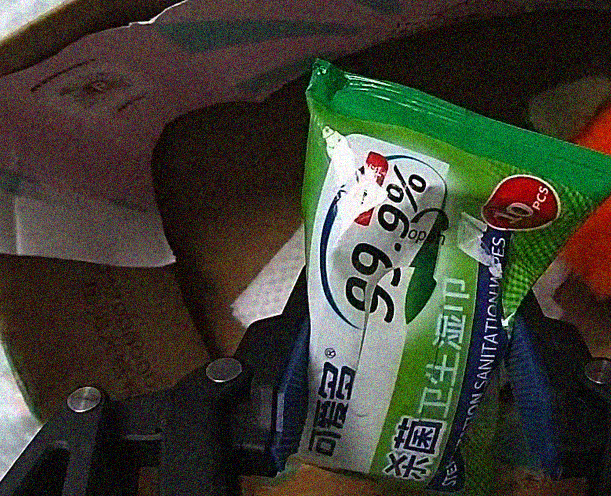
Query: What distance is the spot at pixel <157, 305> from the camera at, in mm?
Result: 167 mm.
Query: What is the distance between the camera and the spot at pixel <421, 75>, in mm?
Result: 162 mm.
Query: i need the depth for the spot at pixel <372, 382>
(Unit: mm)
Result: 92 mm.
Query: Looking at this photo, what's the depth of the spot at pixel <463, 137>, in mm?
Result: 91 mm.
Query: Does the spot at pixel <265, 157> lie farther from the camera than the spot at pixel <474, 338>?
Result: Yep.
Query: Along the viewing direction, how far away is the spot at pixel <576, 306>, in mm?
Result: 166 mm.
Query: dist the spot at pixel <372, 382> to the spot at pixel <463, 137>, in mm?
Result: 52 mm.
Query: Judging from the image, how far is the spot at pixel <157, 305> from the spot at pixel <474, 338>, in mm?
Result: 115 mm.
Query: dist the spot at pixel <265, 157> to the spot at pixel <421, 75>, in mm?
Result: 65 mm.
